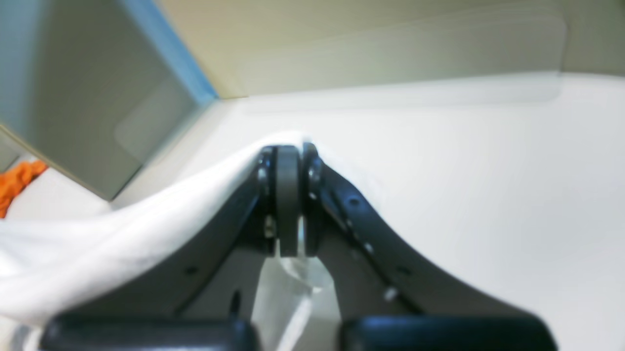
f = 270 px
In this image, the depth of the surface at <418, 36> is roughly 36.6 cm.
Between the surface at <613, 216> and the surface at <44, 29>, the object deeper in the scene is the surface at <44, 29>.
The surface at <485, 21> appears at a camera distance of 32.4 cm.
